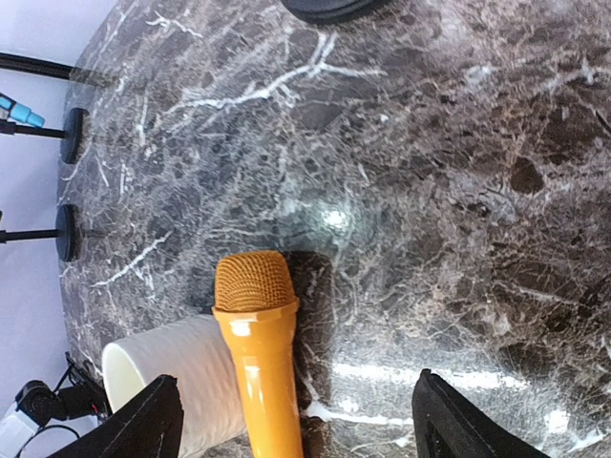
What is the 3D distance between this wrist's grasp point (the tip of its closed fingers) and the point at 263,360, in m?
0.079

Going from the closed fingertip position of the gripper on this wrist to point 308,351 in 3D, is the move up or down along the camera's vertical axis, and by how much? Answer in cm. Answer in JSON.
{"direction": "down", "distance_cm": 2.3}

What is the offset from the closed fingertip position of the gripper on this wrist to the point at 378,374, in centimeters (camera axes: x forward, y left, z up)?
(7.0, -4.5, -2.7)

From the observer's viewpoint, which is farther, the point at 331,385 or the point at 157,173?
the point at 157,173

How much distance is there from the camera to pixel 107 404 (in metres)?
0.434

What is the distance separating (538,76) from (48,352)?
919mm

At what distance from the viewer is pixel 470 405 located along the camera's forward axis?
2.72 inches

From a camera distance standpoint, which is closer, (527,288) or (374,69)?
(527,288)

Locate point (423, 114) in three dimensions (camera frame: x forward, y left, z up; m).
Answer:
(0.150, -0.064, 0.058)

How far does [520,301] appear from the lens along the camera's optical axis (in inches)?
4.79

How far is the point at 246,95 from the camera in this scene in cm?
22.5

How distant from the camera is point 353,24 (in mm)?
172

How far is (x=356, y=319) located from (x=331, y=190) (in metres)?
0.073

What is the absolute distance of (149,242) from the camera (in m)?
0.311

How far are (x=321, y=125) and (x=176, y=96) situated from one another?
0.178 meters

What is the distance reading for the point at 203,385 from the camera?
0.176 metres

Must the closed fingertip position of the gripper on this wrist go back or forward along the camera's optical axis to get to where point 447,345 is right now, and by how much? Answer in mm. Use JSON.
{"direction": "forward", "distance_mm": 48}

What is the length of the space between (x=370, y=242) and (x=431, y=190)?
42 mm

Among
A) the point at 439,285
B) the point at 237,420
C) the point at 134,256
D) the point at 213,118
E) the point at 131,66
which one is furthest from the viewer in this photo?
the point at 131,66

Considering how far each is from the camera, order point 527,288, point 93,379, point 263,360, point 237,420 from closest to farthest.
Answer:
point 527,288, point 263,360, point 237,420, point 93,379

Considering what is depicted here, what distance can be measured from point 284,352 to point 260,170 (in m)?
0.118

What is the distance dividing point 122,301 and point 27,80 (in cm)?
70.0

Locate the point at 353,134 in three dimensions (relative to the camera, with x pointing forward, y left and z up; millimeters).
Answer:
(174, -32, 53)

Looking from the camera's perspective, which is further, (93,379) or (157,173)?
(93,379)

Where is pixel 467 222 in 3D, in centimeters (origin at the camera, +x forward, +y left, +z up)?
(13.8, -7.9, 0.3)

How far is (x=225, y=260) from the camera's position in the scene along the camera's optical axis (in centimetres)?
17.7

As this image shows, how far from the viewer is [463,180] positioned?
0.456 feet
